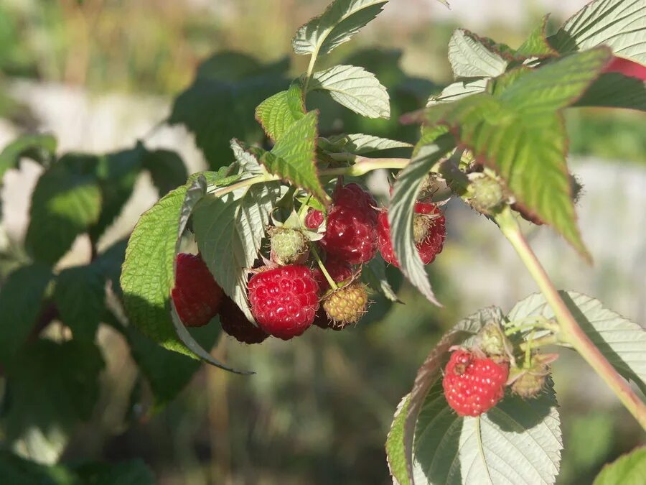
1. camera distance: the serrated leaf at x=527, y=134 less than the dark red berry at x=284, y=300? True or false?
true
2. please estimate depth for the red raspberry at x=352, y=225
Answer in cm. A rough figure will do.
31cm
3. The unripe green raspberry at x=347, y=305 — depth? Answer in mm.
317mm
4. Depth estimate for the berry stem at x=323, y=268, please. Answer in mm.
319mm
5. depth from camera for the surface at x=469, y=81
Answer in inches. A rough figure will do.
12in
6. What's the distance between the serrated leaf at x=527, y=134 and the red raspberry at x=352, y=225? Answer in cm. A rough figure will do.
7cm
